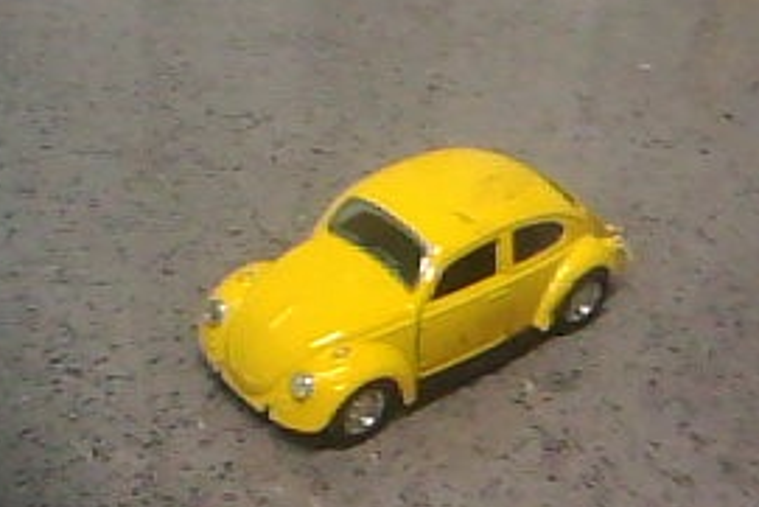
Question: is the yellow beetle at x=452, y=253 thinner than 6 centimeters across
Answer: yes

